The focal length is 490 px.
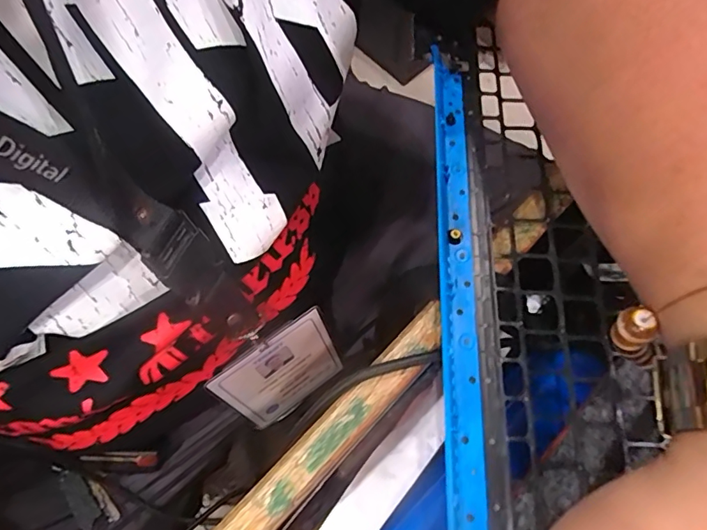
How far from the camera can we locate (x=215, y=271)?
277 millimetres

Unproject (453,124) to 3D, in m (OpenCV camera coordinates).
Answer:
(0.055, -0.077, 0.269)

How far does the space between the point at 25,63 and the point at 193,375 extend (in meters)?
0.205

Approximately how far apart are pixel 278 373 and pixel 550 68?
29.5 centimetres

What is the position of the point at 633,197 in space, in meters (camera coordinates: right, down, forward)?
(0.081, -0.020, 0.142)

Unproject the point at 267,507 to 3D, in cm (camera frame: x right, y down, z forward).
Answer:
(-3.5, 9.9, 20.1)

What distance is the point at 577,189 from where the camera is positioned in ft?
0.590

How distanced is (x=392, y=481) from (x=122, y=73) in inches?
9.05

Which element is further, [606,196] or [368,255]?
[368,255]

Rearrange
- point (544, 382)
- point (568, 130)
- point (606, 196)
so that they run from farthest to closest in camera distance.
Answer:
point (544, 382) → point (568, 130) → point (606, 196)

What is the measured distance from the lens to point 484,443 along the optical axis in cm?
20.4

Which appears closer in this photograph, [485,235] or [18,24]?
[18,24]

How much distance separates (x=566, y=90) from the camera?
17.6 cm

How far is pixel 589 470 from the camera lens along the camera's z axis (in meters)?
0.203

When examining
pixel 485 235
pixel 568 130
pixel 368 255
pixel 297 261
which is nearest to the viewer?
pixel 568 130

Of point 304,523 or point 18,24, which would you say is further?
point 304,523

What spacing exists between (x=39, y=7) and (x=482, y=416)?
0.228 metres

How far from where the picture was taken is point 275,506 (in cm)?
20.1

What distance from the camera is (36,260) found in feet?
0.736

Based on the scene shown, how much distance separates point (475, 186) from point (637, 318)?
13.1 centimetres

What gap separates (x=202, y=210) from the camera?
0.282m

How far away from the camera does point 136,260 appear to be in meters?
0.276

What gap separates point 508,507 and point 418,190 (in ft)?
0.988
